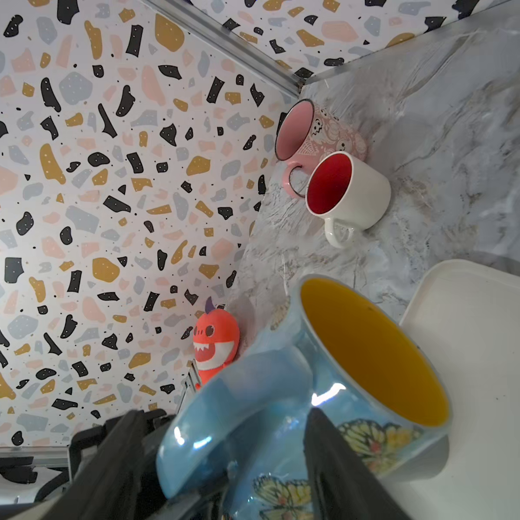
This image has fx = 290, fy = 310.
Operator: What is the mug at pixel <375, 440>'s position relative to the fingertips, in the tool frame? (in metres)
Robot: 0.06 right, 0.02 down, 0.01 forward
